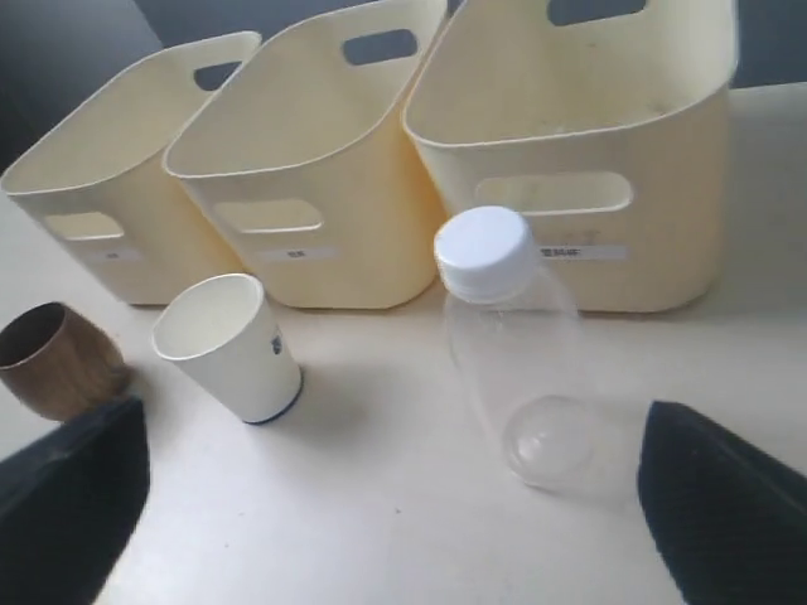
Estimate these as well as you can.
After a vertical flip of this frame, where would the wooden cup appear: right or left? Return JSON. Answer: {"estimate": "left"}
Suppose another picture is butted against this photo's left edge. Is the wooden cup nearer that shared border than the opposite edge? Return JSON. Answer: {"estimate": "yes"}
